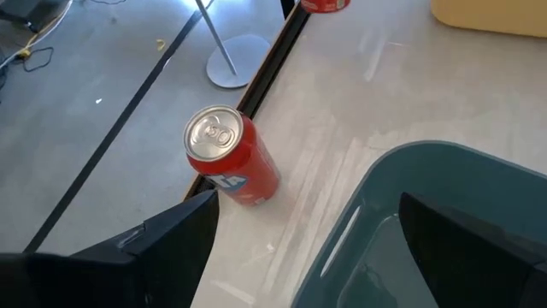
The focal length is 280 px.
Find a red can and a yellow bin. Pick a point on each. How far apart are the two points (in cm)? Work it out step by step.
Red can: at (226, 153), depth ≈ 22.6 cm
Yellow bin: at (508, 16), depth ≈ 32.7 cm
Offset in the image plane ≈ 35.7 cm
Depth offset = 32.7 - 22.6 = 10.1 cm
Total distance = sqrt(offset in the image plane^2 + depth offset^2) = sqrt(35.7^2 + 10.1^2) = 37.1 cm
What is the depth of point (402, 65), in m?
0.37
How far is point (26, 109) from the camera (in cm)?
204.2
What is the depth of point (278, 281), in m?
0.29
